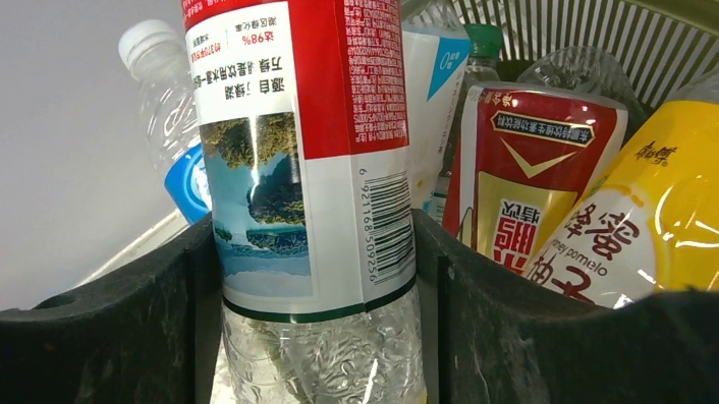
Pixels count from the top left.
[request] If the camera were rotated 180 degrees about its viewing axis, would the yellow bottle @ <664, 228> appear to the left of the gripper?
[reply] yes
[request] Shifting the yellow bottle @ <664, 228> which way, right or left in the camera view, would widen the horizontal gap between it and the blue label @ <454, 48>?
[reply] right
[request] If the yellow bottle @ <664, 228> and the blue label @ <454, 48> swapped places, would the yellow bottle @ <664, 228> look bigger to the camera afterward?
[reply] no
